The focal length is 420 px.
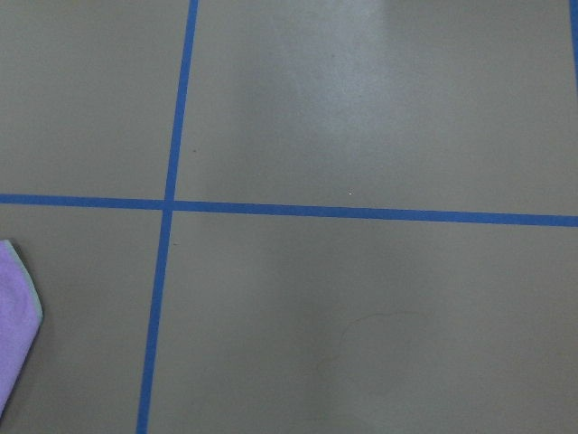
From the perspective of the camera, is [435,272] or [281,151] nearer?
[435,272]

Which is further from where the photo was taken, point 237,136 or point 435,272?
point 237,136

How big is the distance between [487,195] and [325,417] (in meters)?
0.251

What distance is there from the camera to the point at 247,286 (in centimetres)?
39.3

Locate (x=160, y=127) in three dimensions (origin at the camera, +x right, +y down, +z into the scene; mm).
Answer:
(-134, -92, 432)

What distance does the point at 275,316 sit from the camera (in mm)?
386

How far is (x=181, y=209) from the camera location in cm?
41.3

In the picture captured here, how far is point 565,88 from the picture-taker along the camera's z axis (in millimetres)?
408

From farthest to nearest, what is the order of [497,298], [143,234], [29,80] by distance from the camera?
[29,80] > [143,234] > [497,298]

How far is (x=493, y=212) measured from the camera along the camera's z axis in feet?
1.279

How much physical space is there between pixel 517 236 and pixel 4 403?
493 mm

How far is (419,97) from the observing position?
16.45 inches

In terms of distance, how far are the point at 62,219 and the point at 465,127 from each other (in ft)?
1.345

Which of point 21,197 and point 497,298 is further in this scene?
point 21,197

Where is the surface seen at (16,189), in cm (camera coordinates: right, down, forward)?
(-28.2, -2.7, 42.9)

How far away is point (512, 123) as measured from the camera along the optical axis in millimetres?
405

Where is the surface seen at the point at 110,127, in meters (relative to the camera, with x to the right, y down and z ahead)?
(-0.187, -0.092, 0.436)

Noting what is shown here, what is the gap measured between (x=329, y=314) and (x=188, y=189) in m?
0.183

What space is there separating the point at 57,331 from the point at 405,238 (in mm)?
342

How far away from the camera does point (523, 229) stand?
38.5cm

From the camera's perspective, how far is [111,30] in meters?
0.459

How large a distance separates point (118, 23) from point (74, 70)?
0.231 ft

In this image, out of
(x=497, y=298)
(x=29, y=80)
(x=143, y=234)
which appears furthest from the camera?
(x=29, y=80)
